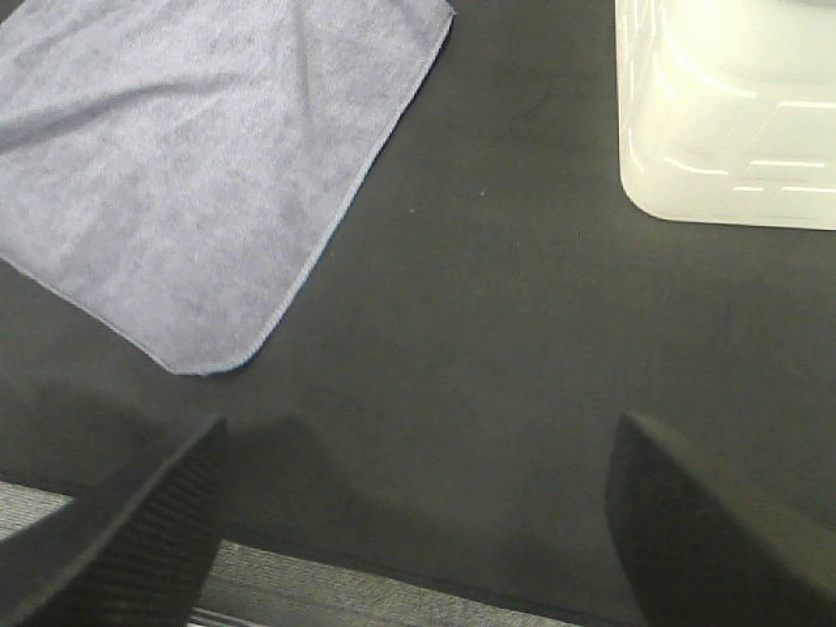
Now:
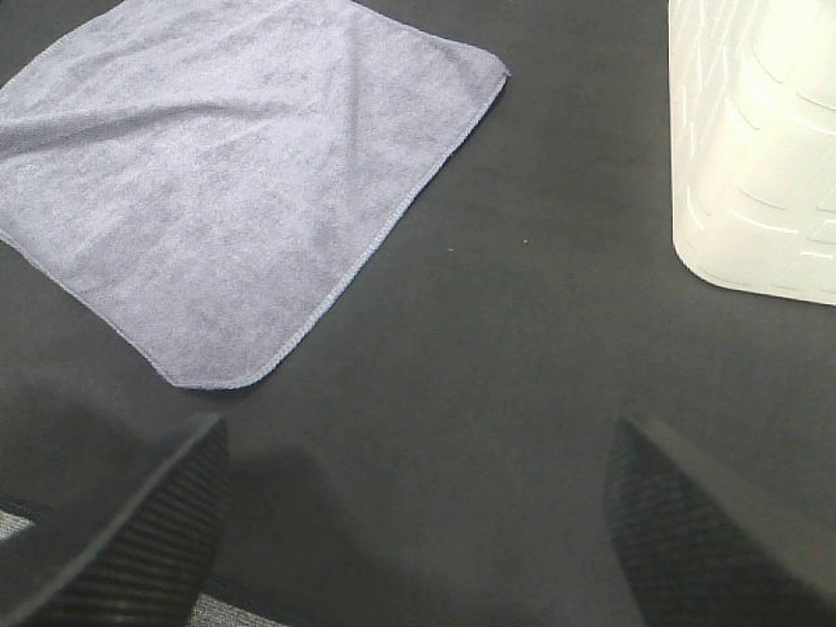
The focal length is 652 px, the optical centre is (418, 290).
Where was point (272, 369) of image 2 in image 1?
[259, 346]
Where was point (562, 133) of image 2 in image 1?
[511, 75]
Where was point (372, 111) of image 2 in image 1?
[323, 71]
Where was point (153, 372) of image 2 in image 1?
[152, 363]
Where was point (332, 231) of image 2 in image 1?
[298, 206]
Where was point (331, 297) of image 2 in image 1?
[305, 271]
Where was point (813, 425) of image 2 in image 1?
[749, 343]
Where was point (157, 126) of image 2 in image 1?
[113, 112]
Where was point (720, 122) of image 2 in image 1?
[650, 74]
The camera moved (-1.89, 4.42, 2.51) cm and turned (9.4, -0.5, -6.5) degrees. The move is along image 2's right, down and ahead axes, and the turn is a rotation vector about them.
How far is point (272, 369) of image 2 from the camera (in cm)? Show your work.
Match in image 1: (259, 346)
Lens distortion: small
With the camera's turn undone = (259, 346) rotated by (-9.4, 0.5, 6.5) degrees = (249, 437)
Shift in y = 437 − 369 = 68 px
Pixels from centre = 437 − 290 = 147 px
Depth = (focal length × move down − pixels from centre × move ahead) / shift = (652 × 4.42 − 147 × 2.51) / 68 = (2881.84 − 368.97) / 68 = 2512.87 / 68 = 37.0 cm
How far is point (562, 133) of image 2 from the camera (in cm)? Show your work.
Match in image 1: (511, 75)
Lens distortion: small
With the camera's turn undone = (511, 75) rotated by (-9.4, 0.5, 6.5) degrees = (530, 200)
Shift in y = 200 − 133 = 67 px
Pixels from centre = 200 − 290 = -90 px
Depth = (focal length × move down − pixels from centre × move ahead) / shift = (652 × 4.42 − (-90) × 2.51) / 67 = (2881.84 − (-225.9)) / 67 = 3107.74 / 67 = 46.4 cm
